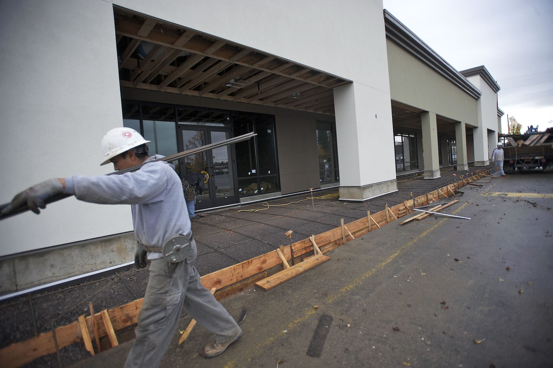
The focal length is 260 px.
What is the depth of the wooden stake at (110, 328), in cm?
269.1
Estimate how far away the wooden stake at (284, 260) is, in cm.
442.2
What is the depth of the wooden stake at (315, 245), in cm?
496.1
